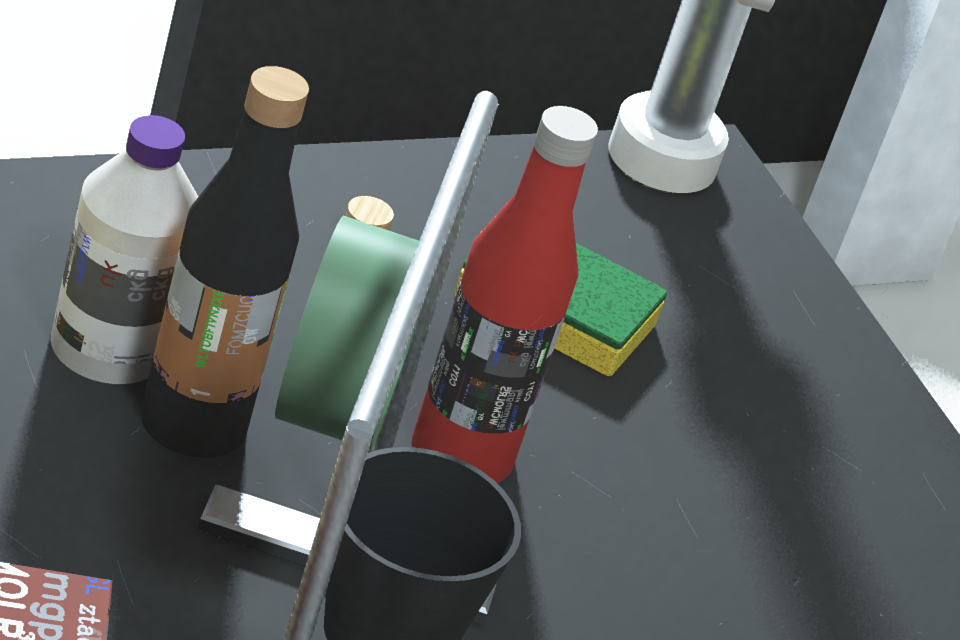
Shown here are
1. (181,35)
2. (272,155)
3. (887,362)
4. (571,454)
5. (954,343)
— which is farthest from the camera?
(954,343)

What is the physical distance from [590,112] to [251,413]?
140.6 cm

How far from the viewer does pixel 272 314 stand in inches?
65.76

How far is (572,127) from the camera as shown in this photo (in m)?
1.635

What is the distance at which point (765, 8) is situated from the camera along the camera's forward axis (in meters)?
1.952

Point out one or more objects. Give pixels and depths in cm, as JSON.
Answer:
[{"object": "cup", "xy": [421, 535], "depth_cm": 143.3}]

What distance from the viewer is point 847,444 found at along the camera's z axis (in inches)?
73.55

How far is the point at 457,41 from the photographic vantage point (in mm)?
2955

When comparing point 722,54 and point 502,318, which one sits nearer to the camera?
point 502,318

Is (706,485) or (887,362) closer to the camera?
(706,485)

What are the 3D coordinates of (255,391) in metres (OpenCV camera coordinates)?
(-0.122, 0.039, 1.709)

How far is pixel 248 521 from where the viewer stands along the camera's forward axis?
5.469ft

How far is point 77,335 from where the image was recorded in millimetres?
1731

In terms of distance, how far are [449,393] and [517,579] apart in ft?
0.357

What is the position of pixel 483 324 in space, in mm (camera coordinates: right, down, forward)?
(2, 2, 1687)

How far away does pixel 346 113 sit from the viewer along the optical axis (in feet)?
9.711

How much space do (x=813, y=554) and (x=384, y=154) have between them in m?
0.399

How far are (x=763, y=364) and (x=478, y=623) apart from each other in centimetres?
32.6
